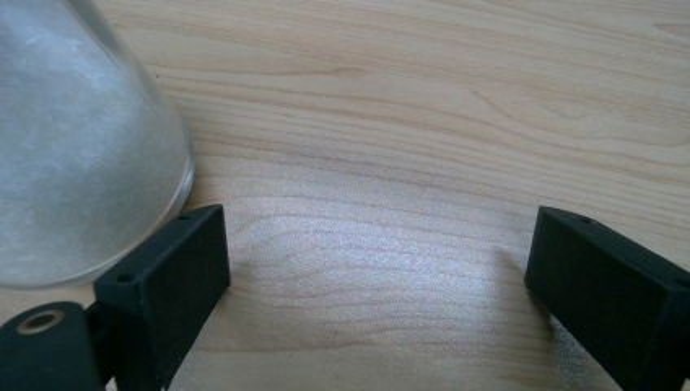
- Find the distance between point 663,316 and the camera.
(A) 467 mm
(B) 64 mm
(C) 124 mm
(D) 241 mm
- (B)
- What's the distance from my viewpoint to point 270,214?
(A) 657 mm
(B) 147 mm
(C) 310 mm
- (B)
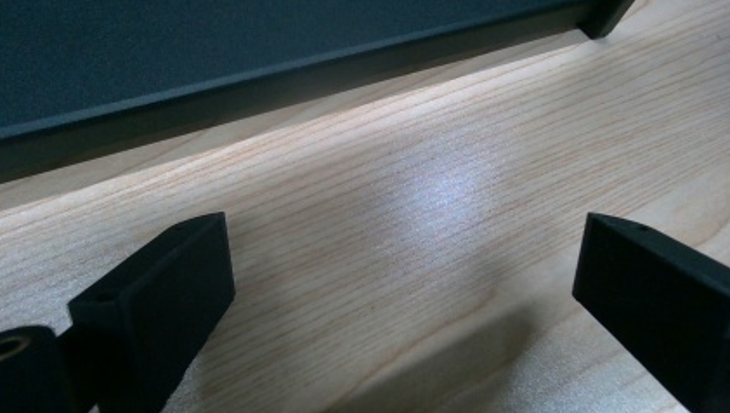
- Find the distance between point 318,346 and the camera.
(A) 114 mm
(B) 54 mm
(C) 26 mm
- (A)
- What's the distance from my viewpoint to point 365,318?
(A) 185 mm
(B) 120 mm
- (B)
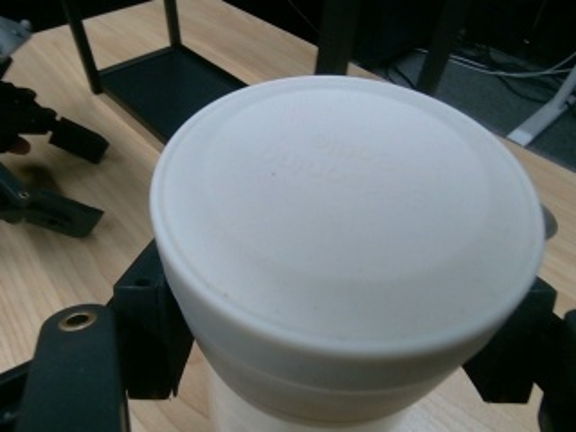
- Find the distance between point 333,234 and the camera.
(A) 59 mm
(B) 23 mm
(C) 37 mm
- (A)
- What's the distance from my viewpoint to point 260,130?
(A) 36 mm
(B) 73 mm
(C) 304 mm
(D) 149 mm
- (B)
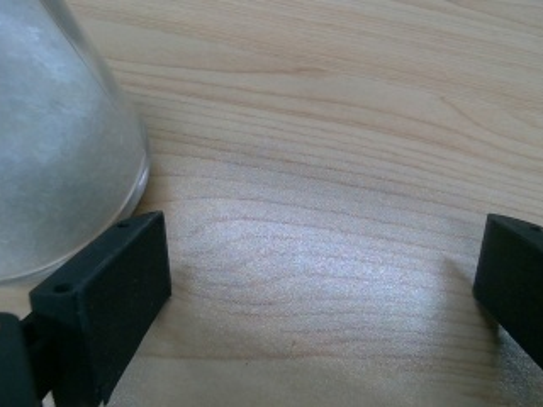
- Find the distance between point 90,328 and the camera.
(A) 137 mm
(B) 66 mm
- (B)
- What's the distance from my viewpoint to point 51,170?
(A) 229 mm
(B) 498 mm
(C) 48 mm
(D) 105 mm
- (D)
